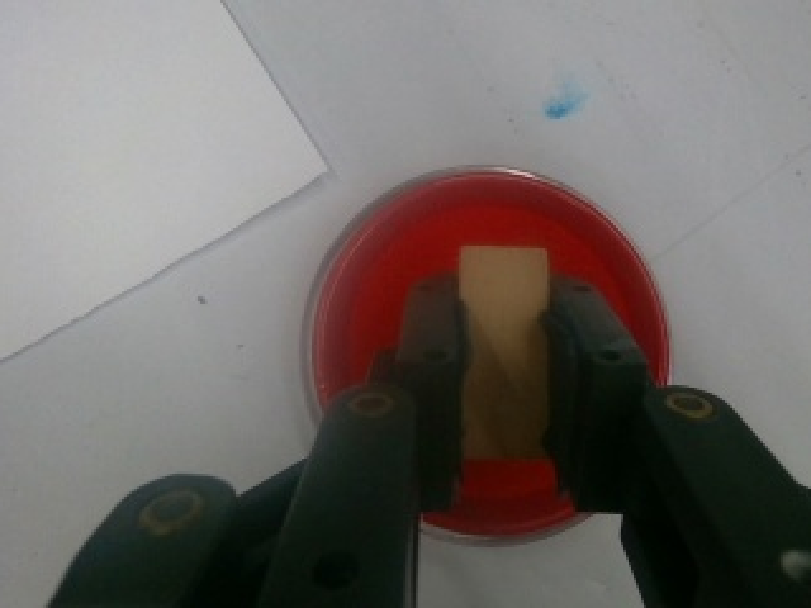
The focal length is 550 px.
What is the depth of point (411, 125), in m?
0.135
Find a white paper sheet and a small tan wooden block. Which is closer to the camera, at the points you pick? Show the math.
White paper sheet: pixel (112, 140), depth ≈ 12.4 cm
Small tan wooden block: pixel (503, 272), depth ≈ 9.3 cm
Comparison: 9.3 < 12.4
Closer to the camera: small tan wooden block
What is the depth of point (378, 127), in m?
0.134
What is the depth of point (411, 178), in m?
0.133
